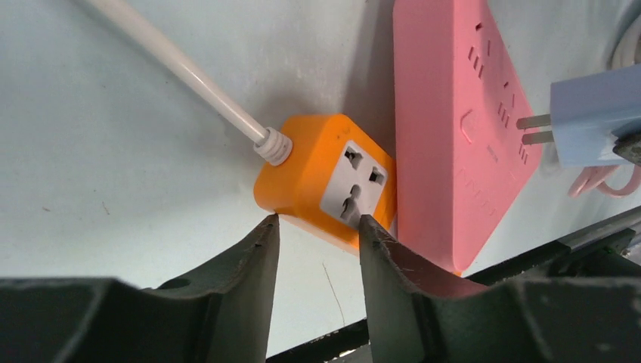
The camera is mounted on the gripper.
For this image, determine the depth of the desk at (113, 151). Report lengths in cm. No need to be exact. 13
For this image, determine the depth of the orange socket block at (302, 170). Report lengths in cm. No need to be exact. 13
For this image, determine the depth of the surface at (465, 110). Report lengths in cm. No need to be exact. 14
